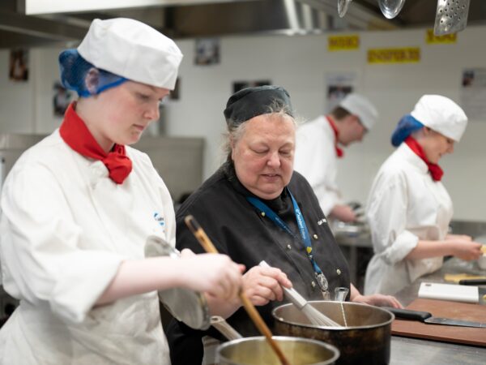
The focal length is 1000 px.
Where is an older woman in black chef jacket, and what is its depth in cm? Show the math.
Position in the image: (262, 217)
Opposite edges: (257, 332), (262, 86)
Size in the image = √((262 - 257)² + (332 - 86)²) = 246 px
Real size ≈ 73.0 cm
Distance from the camera = focal length × real size / size in the image = 1000 × 73.0 / 246 = 296.7 cm
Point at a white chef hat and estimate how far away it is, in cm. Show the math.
Position in the image: (132, 51)
Opposite edges: (86, 35), (178, 67)
Size in the image = √((178 - 86)² + (67 - 35)²) = 97 px
Real size ≈ 24.1 cm
Distance from the camera = focal length × real size / size in the image = 1000 × 24.1 / 97 = 248.5 cm
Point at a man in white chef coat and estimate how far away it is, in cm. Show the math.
Position in the image: (330, 148)
Opposite edges: (321, 208), (347, 95)
Size in the image = √((347 - 321)² + (208 - 95)²) = 116 px
Real size ≈ 58.1 cm
Distance from the camera = focal length × real size / size in the image = 1000 × 58.1 / 116 = 500.9 cm
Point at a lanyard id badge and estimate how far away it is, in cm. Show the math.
Position in the image: (302, 233)
Opposite edges: (252, 196), (329, 297)
Size in the image = √((329 - 252)² + (297 - 196)²) = 127 px
Real size ≈ 38.0 cm
Distance from the camera = focal length × real size / size in the image = 1000 × 38.0 / 127 = 299.2 cm
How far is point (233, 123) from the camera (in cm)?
301.1
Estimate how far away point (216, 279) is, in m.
2.23
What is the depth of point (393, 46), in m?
5.16
